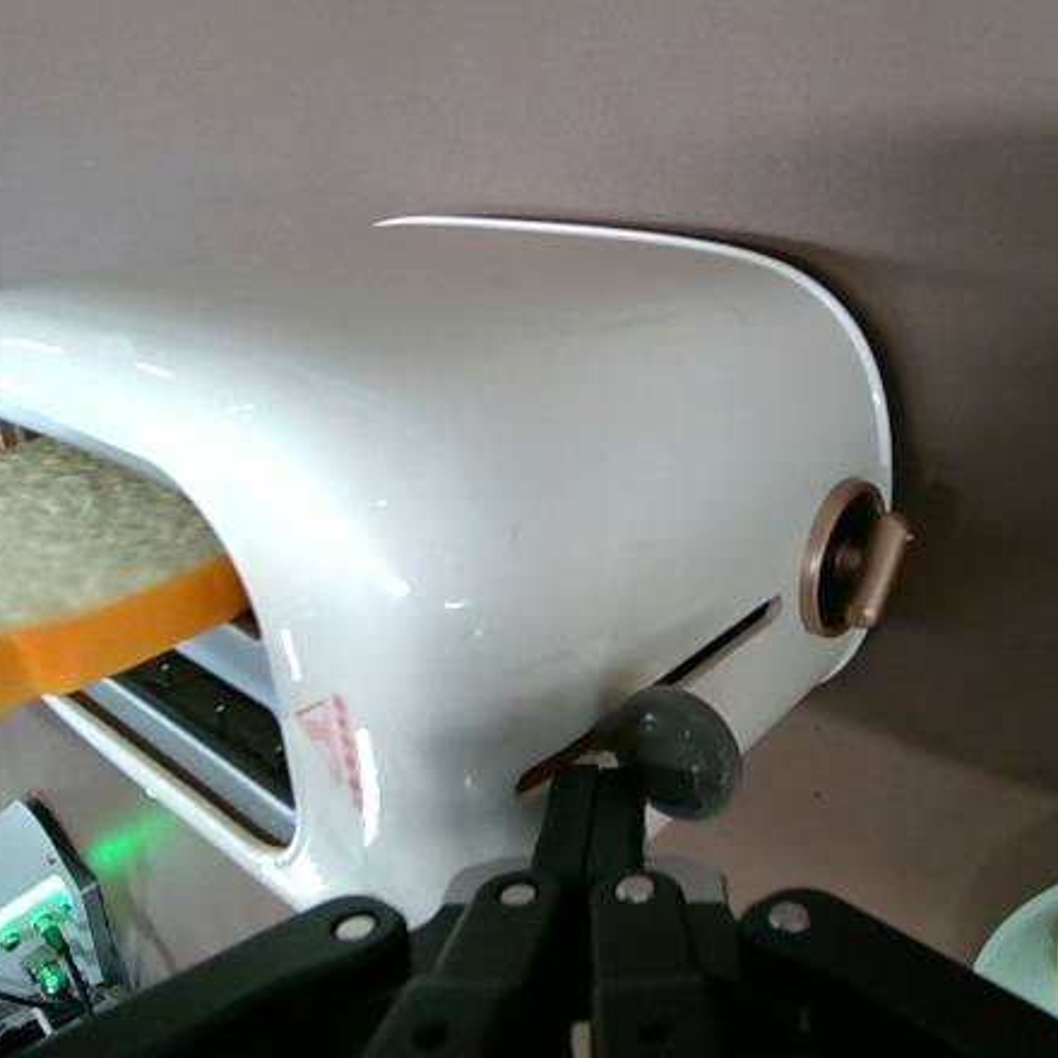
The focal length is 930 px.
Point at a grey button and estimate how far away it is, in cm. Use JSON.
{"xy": [681, 753], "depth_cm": 15.1}
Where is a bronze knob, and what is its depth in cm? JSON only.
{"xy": [859, 559], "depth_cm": 22.3}
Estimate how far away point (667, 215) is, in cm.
27.7
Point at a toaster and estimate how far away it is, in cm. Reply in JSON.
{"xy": [489, 458], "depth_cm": 15.0}
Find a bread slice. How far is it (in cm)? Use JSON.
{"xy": [34, 578], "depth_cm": 17.6}
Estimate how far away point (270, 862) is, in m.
0.197
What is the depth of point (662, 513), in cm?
17.1
